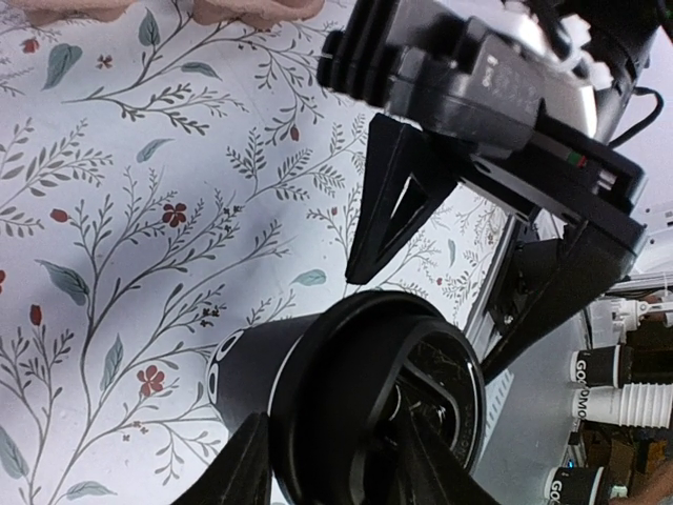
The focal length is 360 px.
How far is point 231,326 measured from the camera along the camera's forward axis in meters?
0.19

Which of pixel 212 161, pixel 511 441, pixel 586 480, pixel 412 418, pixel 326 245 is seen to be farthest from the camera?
pixel 586 480

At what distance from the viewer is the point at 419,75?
0.05m

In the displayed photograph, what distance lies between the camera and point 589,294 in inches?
3.64

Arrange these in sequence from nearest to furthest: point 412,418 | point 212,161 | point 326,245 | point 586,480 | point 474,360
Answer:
point 412,418
point 474,360
point 212,161
point 326,245
point 586,480

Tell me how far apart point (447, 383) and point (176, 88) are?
207 millimetres

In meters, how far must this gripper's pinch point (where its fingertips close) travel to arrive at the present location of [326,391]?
0.01

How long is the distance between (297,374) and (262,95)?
0.639ft

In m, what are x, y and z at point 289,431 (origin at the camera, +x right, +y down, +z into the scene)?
(-0.011, 0.048, 0.084)

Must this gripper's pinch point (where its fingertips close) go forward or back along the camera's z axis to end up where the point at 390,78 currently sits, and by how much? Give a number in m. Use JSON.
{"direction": "back", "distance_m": 0.038}

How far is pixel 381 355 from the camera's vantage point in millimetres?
90

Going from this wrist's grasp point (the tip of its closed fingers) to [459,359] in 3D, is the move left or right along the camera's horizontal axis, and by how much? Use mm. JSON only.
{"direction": "right", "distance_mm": 42}

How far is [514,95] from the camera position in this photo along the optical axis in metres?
0.06

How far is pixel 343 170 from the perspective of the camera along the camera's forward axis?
26.0 cm

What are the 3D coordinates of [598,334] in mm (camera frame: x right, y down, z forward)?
(656, 214, 702)

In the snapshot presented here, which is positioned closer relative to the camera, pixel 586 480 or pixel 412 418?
pixel 412 418

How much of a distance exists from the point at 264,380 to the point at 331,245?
13.9 centimetres

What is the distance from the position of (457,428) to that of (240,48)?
0.25 m

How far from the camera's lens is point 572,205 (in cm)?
9.6

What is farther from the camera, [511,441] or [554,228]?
[554,228]

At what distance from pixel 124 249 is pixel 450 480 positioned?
6.66 inches

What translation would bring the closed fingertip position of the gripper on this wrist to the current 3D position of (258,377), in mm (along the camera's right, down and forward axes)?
(-27, -6, 25)

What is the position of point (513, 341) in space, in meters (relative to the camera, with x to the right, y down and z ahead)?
(0.063, 0.033, 0.112)

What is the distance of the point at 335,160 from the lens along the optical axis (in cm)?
25.7

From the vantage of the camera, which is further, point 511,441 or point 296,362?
point 511,441

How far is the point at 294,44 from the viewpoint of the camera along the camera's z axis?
0.817ft

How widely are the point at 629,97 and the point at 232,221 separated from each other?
21.5 cm
